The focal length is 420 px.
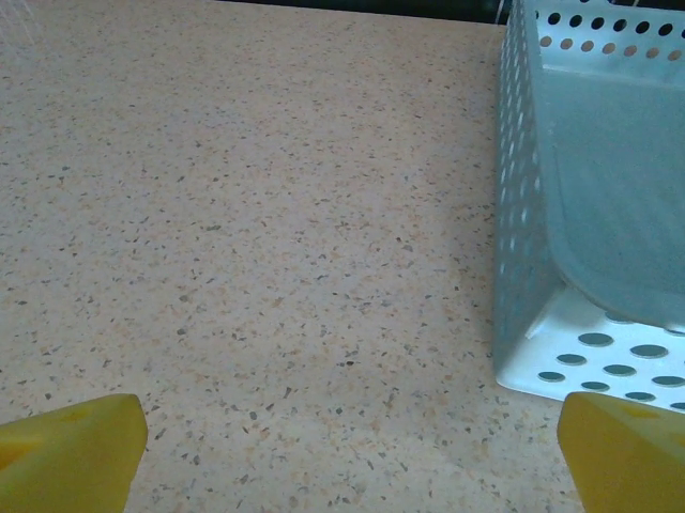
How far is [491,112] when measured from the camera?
0.288 meters

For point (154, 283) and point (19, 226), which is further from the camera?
point (19, 226)

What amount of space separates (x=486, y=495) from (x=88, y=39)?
0.432 m

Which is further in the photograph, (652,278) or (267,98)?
(267,98)

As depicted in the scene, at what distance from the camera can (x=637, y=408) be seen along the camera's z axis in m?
0.081

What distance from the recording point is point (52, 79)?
1.014 ft

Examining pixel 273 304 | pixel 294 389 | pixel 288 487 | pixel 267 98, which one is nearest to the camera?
pixel 288 487

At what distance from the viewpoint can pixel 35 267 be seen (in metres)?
0.203

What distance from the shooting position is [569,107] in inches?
11.27

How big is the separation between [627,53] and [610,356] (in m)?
0.270

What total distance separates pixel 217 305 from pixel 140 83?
0.213m

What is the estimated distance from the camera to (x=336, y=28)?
36.7 cm

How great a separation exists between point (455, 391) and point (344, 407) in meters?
0.045

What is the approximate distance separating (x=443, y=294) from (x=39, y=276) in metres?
0.193

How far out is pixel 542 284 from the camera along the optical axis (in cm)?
12.2

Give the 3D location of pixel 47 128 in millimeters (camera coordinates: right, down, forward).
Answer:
(-194, -87, 272)

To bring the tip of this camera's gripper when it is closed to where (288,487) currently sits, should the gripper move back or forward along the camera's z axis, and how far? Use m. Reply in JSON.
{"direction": "forward", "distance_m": 0.053}

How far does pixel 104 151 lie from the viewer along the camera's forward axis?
258 millimetres

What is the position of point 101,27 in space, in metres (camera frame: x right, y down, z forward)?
(-0.213, -0.205, 0.364)

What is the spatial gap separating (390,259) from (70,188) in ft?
0.610

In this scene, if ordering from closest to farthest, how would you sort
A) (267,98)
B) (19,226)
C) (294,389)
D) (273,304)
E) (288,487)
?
(288,487), (294,389), (273,304), (19,226), (267,98)

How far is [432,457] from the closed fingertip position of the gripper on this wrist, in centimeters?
7.6

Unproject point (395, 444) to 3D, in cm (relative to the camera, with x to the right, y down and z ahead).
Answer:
(1.9, 6.8, 15.5)

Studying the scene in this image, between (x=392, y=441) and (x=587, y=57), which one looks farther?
(x=587, y=57)

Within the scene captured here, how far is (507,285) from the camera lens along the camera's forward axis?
0.167 metres

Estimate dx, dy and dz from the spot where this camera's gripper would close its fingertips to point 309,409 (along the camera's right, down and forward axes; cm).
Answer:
(-1.5, 2.3, 6.9)

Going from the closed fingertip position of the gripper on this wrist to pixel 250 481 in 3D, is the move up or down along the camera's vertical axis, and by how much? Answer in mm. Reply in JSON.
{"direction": "down", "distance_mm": 43}
